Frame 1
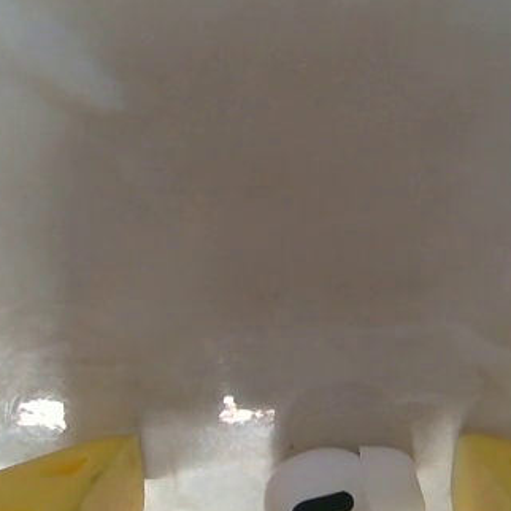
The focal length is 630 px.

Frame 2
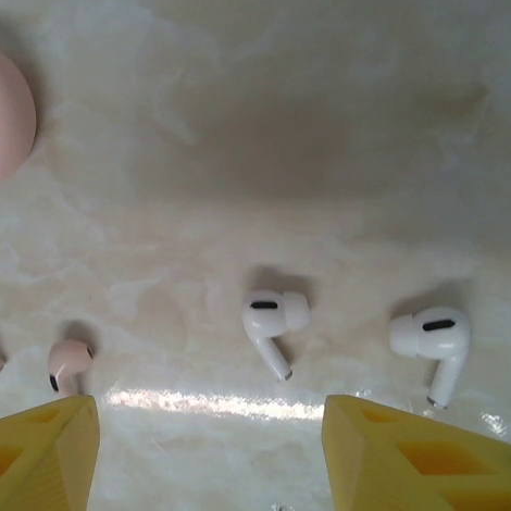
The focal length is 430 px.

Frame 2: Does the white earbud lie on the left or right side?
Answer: right
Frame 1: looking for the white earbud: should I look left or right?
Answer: right
